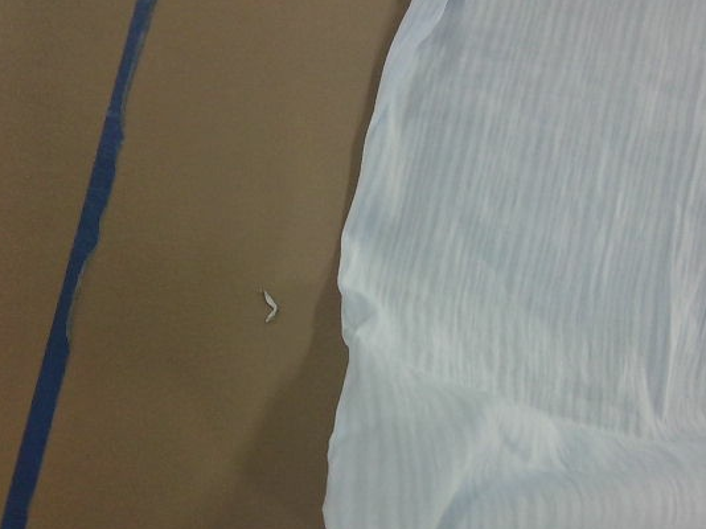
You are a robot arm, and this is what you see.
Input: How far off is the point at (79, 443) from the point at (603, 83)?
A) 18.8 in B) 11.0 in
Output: B
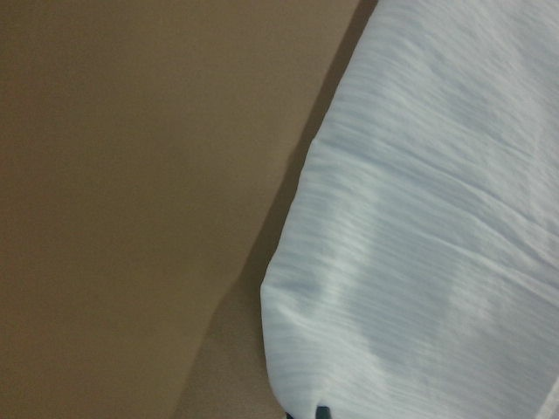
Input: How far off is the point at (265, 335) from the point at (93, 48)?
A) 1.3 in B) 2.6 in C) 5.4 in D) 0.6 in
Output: C
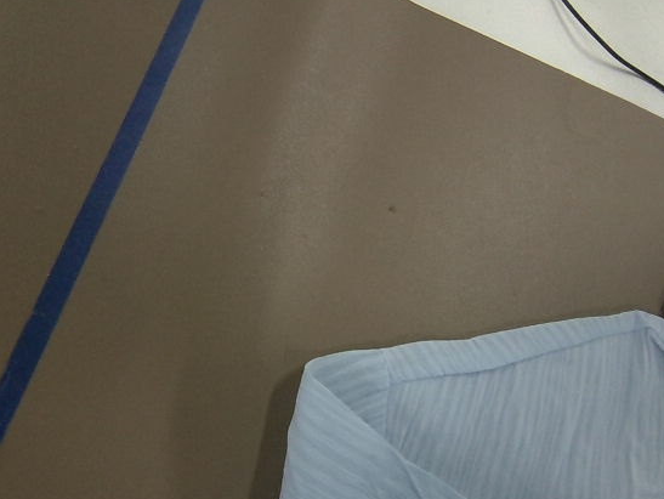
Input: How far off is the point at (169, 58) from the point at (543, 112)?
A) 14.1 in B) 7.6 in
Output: B
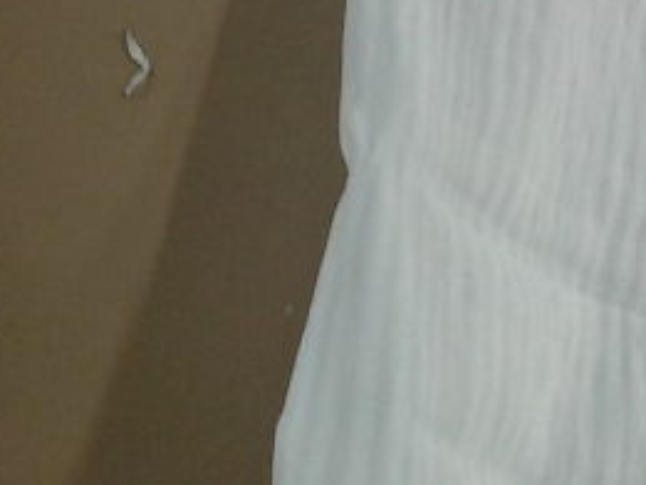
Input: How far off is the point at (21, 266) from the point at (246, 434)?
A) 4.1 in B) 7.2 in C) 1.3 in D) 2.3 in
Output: D
